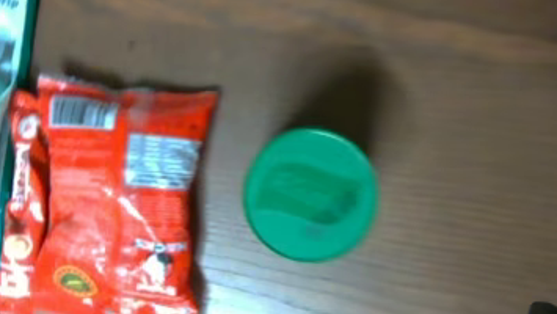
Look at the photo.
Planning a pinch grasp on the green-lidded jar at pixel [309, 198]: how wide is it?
63 mm
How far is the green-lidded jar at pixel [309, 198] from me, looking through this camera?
244 mm
